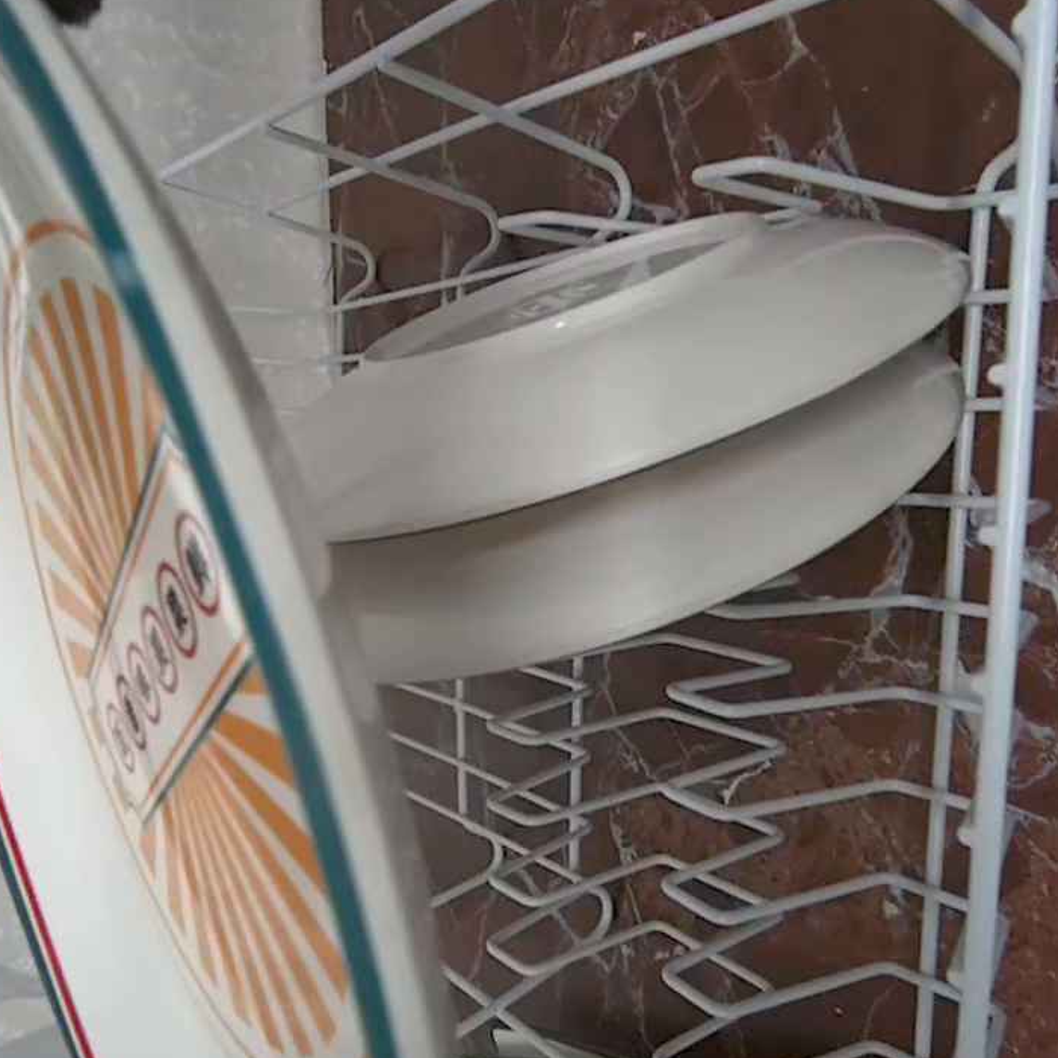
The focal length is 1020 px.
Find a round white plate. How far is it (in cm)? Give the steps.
Position in the image: (599, 564)
Endpoints: (643, 471), (692, 612)
Apparent span = sqrt((692 - 643)^2 + (612 - 471)^2) = 149 px
True span ≈ 2.7 cm
Distance = focal length * true span / apparent span = 1020 * 2.7 / 149 = 18.5 cm
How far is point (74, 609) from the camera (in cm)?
17.1
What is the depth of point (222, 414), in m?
0.064
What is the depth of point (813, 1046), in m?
0.351
